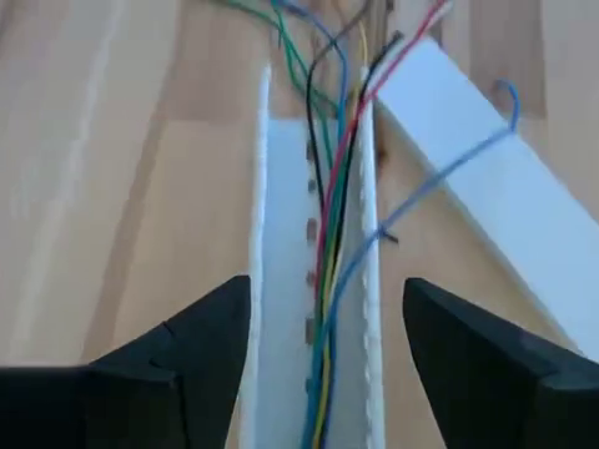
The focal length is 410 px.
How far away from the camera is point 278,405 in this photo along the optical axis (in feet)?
0.660

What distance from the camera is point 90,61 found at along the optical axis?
254 millimetres

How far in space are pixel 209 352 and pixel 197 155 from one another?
184 mm

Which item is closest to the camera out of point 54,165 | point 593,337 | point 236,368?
point 236,368

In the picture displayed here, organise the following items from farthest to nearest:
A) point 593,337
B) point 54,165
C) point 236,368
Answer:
point 54,165
point 593,337
point 236,368

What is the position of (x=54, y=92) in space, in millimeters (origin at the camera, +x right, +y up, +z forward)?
(-155, 83, 250)

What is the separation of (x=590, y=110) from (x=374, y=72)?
4.84 inches

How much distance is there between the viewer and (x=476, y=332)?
0.073 m

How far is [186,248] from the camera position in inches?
9.00

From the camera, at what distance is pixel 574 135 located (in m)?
0.226

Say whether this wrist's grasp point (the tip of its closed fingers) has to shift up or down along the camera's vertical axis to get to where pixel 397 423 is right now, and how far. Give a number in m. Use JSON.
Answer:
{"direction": "down", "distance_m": 0.079}

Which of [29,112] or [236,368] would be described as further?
[29,112]

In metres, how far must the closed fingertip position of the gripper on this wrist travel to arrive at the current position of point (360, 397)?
0.118

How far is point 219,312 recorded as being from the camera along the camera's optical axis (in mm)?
80

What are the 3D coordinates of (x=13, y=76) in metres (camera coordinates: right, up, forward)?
(-0.185, 0.095, 0.255)

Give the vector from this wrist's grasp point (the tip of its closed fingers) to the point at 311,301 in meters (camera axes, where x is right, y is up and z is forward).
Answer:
(-0.002, -0.021, 0.110)

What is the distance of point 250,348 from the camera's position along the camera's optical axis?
0.207m

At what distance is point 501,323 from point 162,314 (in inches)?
7.09

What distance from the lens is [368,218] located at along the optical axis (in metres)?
0.219

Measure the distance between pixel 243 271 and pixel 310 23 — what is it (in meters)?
0.162

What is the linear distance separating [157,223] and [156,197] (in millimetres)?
16

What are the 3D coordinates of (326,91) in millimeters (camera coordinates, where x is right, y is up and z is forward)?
(16, 79, 242)

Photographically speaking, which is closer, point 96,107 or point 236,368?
point 236,368

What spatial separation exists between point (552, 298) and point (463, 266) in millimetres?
45

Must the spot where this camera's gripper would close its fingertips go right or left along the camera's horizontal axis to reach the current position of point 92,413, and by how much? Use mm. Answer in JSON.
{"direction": "left", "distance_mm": 27}

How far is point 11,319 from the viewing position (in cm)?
21.2

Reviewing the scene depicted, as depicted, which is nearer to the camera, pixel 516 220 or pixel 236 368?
pixel 236 368
